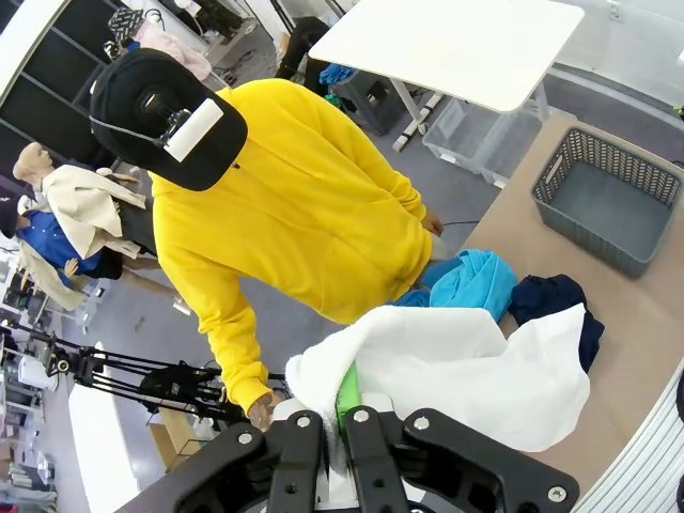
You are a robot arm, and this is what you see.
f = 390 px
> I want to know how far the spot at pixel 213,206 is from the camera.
Roughly 70.0 cm
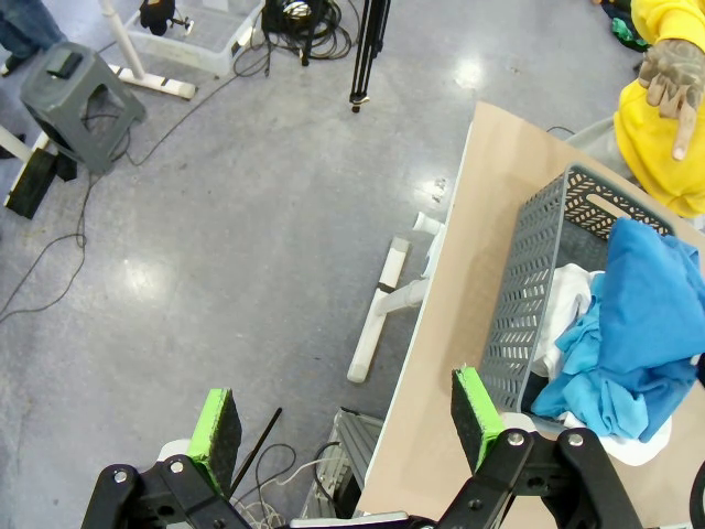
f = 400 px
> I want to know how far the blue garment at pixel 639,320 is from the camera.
Roughly 31.7 cm
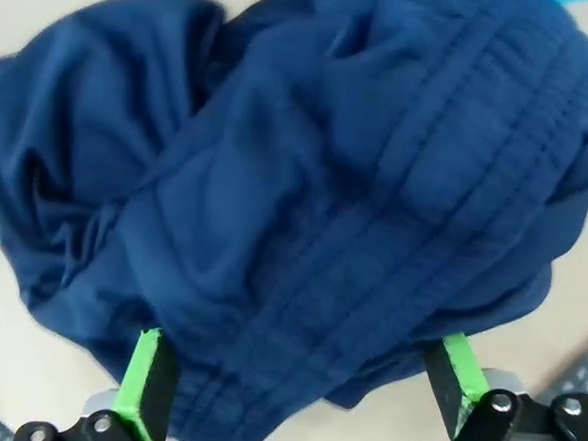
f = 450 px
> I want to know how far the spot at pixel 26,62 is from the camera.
Roughly 13.8 cm
